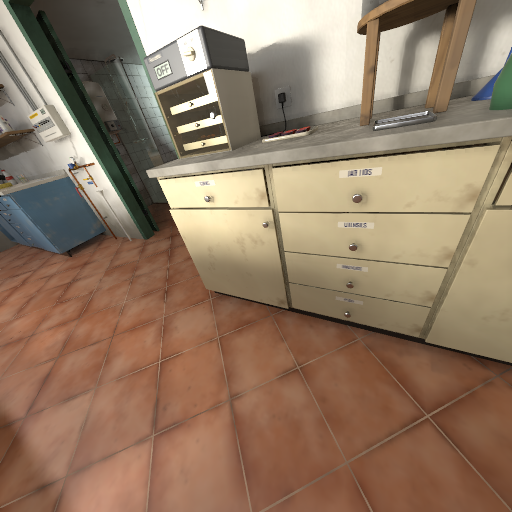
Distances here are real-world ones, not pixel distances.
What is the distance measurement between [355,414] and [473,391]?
1.442 feet

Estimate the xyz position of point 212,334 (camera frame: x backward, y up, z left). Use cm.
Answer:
(-118.3, -45.9, 25.5)

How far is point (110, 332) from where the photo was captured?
53.59 inches

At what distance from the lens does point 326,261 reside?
32.20 inches

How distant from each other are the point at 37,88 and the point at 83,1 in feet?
2.84

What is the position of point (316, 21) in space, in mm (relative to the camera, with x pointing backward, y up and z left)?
(-849, 985, -254)

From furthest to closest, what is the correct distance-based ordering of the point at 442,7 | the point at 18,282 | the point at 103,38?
1. the point at 103,38
2. the point at 18,282
3. the point at 442,7

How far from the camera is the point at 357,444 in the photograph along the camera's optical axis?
694mm

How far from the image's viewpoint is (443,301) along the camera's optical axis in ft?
2.29

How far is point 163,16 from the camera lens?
3.538ft

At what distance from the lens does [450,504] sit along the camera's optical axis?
562mm

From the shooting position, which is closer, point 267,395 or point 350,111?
point 267,395

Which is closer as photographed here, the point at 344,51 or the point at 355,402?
the point at 355,402

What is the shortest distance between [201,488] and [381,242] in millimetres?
1027

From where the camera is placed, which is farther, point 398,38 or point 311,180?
point 398,38

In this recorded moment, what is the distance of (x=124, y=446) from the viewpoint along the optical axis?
0.82 metres

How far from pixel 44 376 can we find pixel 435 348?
6.773 feet

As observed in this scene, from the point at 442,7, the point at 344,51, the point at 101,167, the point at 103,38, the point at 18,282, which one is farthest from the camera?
the point at 103,38

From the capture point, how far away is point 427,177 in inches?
20.66

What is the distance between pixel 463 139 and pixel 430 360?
0.86 m

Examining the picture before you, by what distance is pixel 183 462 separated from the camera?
747mm

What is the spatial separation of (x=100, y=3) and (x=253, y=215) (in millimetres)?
2778

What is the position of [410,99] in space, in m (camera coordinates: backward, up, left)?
(-0.848, 0.657, -0.648)
